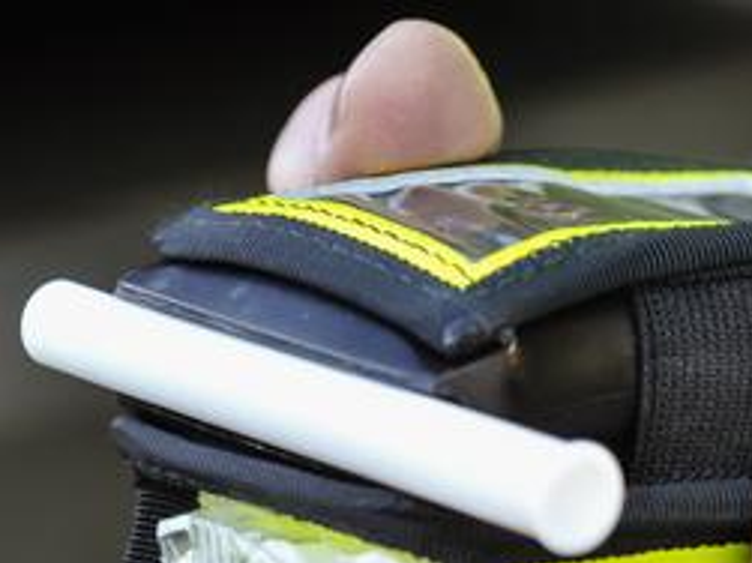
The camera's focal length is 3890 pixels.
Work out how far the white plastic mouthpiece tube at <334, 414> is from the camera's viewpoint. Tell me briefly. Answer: Looks like 42.4 centimeters.
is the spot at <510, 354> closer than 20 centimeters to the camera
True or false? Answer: false
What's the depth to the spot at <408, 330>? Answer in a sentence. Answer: I'd say 43.6 centimeters.
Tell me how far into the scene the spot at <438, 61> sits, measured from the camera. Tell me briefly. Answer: 52.1 centimeters, roughly.
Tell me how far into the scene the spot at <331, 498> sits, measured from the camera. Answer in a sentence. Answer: It's 44.4 centimeters away.
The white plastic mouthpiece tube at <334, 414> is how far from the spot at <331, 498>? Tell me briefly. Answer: roughly 2.2 centimeters
